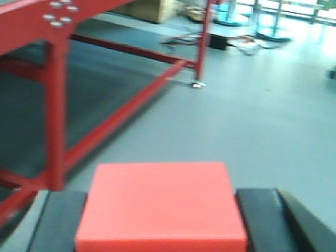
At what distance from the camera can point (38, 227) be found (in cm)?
9.7

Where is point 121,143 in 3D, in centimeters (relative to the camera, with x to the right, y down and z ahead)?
(-21.1, 7.8, 206.5)

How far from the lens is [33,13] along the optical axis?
101.1 centimetres

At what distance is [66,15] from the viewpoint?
43.42 inches

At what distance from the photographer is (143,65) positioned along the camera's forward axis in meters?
2.89

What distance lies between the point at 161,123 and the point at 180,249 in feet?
7.11

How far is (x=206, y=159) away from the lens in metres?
2.02

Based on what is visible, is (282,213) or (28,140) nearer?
(282,213)

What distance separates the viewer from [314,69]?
3.10 metres

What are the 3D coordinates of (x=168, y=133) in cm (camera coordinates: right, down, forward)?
(0.3, 3.4, 218.8)

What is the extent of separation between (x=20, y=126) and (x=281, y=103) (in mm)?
1410

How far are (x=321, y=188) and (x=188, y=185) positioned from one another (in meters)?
1.78

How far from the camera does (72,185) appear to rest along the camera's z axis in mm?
1783

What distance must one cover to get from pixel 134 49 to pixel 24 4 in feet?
6.14

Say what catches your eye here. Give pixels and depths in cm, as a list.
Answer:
- magnetic block (161, 244): 9.4 cm

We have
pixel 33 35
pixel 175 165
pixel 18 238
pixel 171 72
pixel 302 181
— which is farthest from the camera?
pixel 171 72

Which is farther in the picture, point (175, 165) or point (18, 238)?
point (175, 165)

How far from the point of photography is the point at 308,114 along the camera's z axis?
248.5 centimetres
